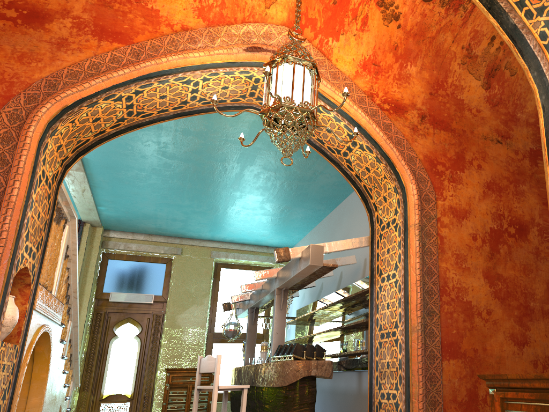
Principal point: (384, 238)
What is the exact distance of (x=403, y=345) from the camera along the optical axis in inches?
199

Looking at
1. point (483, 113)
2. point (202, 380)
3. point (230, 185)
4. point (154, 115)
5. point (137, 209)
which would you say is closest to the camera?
point (154, 115)

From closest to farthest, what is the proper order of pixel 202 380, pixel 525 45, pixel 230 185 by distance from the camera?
pixel 525 45 < pixel 230 185 < pixel 202 380

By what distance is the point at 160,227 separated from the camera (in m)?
10.7

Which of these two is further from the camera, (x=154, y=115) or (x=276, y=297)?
(x=276, y=297)

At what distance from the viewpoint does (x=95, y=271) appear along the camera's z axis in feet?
34.1

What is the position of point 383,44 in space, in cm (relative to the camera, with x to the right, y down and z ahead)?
(-6, -230, 543)

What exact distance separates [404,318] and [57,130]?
3.86 meters

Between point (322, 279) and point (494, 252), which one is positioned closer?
point (494, 252)

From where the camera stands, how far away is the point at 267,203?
30.5 feet

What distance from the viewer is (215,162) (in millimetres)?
7513

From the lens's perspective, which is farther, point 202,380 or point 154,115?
point 202,380

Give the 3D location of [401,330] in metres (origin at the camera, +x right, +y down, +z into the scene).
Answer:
(0.21, 1.02, 5.12)

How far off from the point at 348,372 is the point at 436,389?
10.9 feet

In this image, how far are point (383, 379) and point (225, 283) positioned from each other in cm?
765

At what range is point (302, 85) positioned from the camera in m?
3.80

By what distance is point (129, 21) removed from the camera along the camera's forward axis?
4.41 meters

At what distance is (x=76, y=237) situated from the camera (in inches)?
240

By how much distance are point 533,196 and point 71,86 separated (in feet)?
17.5

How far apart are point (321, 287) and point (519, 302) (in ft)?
16.8

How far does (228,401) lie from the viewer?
36.4ft

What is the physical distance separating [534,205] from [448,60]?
88.4 inches

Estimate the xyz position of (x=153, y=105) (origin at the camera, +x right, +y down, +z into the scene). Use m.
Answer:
(-2.56, -1.46, 5.01)
